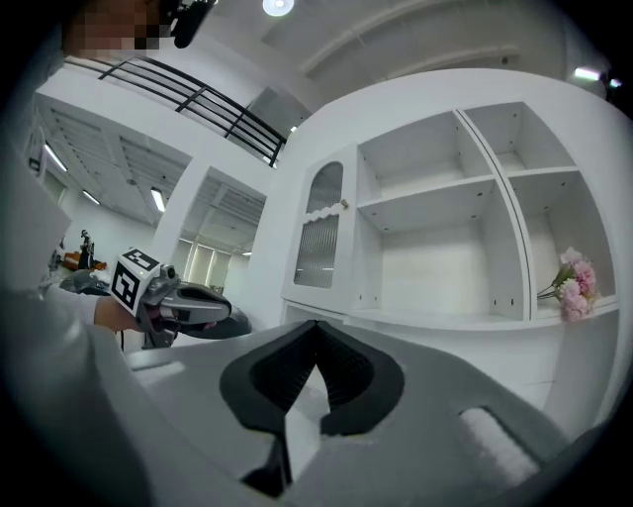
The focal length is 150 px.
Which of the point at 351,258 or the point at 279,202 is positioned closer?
the point at 351,258

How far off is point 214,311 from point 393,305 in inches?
21.80

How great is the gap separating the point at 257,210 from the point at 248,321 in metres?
1.971

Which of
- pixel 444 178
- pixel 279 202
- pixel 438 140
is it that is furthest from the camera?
pixel 279 202

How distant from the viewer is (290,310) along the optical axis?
0.552 metres

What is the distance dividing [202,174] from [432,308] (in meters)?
2.023

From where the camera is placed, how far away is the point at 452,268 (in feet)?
1.289

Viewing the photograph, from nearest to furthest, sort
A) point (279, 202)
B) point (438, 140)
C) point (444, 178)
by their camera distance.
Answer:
point (438, 140)
point (444, 178)
point (279, 202)

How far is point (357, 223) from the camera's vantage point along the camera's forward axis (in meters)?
0.444

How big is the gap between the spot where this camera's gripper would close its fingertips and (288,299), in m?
0.459

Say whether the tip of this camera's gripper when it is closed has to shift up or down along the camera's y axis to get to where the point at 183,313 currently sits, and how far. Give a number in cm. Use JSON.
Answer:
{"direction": "down", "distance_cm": 3.7}

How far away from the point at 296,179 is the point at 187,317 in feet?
4.668

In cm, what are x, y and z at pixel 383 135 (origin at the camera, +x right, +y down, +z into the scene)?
(25.6, -44.4, 46.3)

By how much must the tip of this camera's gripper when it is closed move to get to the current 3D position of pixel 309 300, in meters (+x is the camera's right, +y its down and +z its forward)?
(-0.017, 0.107, 0.359)

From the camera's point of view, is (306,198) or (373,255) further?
(306,198)

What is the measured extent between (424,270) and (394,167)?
48.0 centimetres

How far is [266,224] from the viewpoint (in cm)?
153.2

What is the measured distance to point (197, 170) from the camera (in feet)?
3.897

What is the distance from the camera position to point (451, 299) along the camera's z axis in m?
0.371

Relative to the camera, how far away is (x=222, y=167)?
138.0cm

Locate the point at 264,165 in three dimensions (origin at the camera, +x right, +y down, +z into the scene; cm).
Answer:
(-69.0, -112.4, 176.9)

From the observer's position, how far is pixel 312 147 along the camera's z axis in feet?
4.488

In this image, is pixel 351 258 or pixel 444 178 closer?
pixel 351 258

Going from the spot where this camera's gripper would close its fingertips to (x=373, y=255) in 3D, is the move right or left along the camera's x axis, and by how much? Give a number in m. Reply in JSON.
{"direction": "right", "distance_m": 0.208}

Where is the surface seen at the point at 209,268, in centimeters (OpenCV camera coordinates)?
(-456.3, 77.3, 553.5)

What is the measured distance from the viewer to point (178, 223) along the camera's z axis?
3.540ft

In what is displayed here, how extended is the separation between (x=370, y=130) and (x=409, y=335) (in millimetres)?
1192
